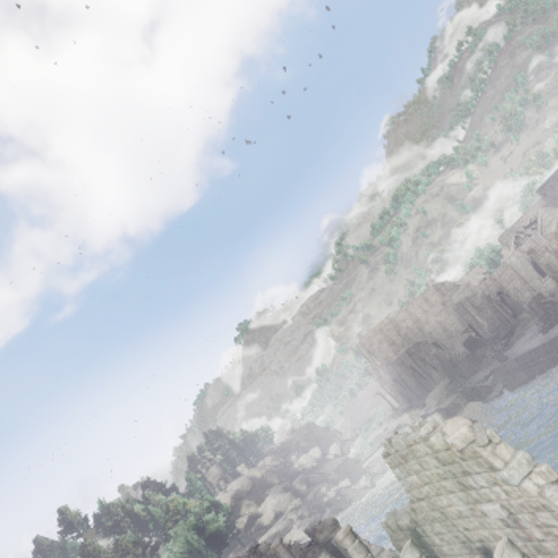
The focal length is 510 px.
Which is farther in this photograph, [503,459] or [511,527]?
[511,527]

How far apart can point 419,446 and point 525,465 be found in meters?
2.96

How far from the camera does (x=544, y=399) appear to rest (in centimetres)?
3507

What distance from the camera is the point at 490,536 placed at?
12716mm

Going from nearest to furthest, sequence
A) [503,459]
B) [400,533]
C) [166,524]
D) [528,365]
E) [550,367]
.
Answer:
1. [503,459]
2. [400,533]
3. [550,367]
4. [528,365]
5. [166,524]

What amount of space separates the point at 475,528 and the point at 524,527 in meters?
2.10

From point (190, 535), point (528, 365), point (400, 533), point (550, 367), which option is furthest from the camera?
point (190, 535)

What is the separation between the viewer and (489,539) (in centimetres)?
1286

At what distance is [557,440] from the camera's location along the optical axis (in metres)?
27.7

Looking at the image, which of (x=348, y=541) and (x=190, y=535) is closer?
(x=348, y=541)

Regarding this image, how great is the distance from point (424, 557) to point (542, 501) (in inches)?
114

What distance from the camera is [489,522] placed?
1241cm

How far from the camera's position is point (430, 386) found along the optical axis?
226 feet

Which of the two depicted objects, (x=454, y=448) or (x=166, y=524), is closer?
(x=454, y=448)

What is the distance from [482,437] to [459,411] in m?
46.6

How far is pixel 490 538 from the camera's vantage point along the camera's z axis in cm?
1276

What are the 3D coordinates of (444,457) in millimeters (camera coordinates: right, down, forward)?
(4288, 4643, 12379)

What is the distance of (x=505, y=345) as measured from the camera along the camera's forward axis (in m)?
54.8

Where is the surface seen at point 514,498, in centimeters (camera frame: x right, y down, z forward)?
(550, 516, 1103)

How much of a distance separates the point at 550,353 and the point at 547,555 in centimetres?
3280

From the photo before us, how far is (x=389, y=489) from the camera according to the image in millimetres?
48695

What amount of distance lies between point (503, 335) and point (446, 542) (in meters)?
48.8

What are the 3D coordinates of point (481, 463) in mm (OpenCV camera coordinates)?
(4783, 4401, 11274)
